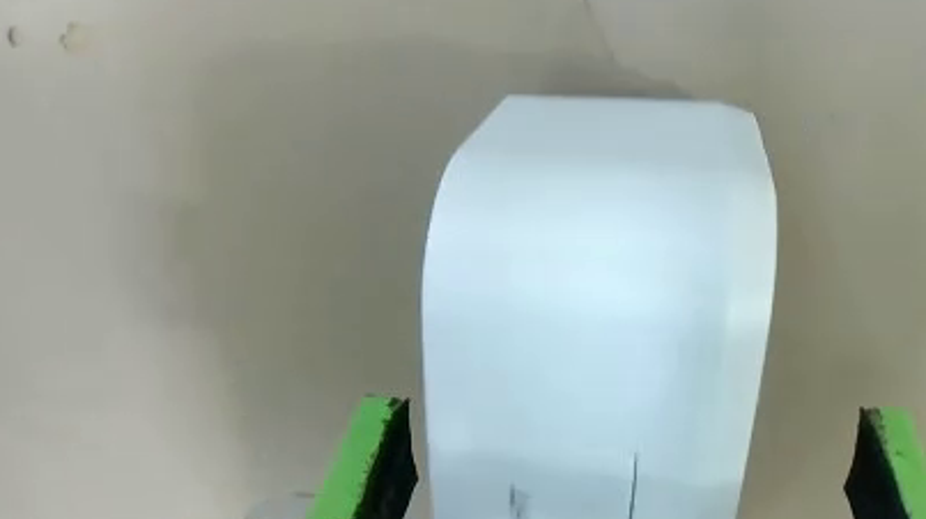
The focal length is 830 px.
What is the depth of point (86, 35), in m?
0.18
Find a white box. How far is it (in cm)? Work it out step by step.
Location: (603, 313)
Edge pixels: (423, 397), (757, 397)
Apparent span = 757 − 423 = 334 px
True span ≈ 4.8 cm
Depth = focal length × true span / apparent span = 830 × 4.8 / 334 = 11.9 cm
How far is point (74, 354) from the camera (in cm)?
20.6
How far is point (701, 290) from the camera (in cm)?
10.9
